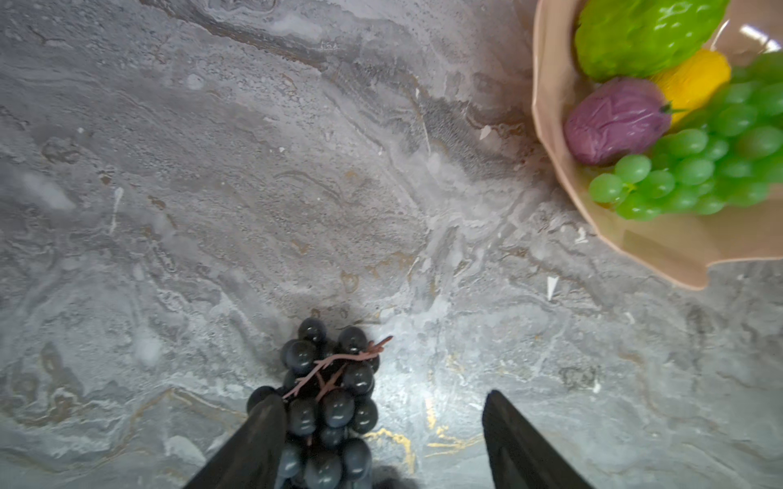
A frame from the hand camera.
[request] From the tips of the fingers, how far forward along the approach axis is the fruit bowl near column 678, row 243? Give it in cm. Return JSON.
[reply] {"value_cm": 12.1}
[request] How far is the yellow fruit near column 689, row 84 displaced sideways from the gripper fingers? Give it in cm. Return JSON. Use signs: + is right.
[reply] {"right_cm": 22.0}
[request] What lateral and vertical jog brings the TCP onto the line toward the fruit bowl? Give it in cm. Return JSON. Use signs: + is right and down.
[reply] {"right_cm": 22.1, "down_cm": -0.2}
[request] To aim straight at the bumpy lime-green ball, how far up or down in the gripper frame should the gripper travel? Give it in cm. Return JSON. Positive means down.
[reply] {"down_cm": -12.3}
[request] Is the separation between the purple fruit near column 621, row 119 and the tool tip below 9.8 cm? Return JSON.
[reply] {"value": false}
